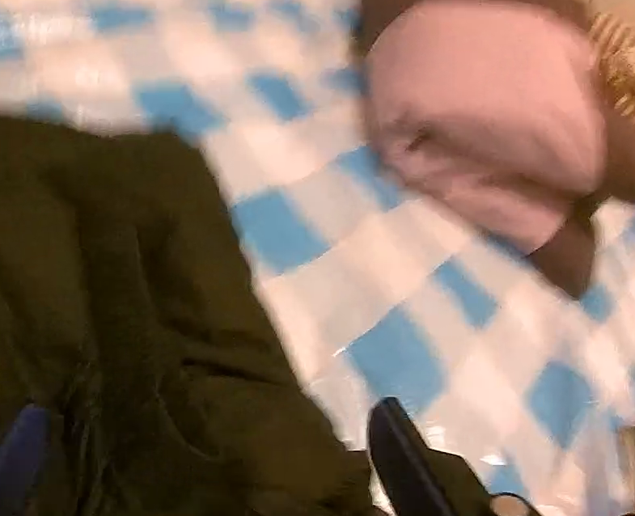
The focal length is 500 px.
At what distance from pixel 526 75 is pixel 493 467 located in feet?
0.982

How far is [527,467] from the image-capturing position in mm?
269

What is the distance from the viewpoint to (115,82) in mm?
285

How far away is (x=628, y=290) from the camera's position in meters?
0.485

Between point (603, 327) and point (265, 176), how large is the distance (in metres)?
0.338

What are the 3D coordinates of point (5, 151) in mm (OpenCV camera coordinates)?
(-139, -51, 191)

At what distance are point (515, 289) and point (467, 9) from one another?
256 millimetres

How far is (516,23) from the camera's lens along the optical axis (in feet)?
1.329

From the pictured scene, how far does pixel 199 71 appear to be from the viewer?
33.6 centimetres

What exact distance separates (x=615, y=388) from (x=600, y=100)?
0.796 ft

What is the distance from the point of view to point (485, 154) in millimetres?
392

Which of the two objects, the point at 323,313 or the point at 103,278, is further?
the point at 323,313

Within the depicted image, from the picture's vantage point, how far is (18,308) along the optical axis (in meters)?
0.160

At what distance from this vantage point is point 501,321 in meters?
0.331

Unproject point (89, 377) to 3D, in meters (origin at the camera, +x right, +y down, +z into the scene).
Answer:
(-0.080, 0.043, 0.161)

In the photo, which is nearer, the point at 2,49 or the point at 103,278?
the point at 103,278

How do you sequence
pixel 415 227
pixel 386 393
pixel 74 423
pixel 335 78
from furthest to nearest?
pixel 335 78 > pixel 415 227 > pixel 386 393 > pixel 74 423
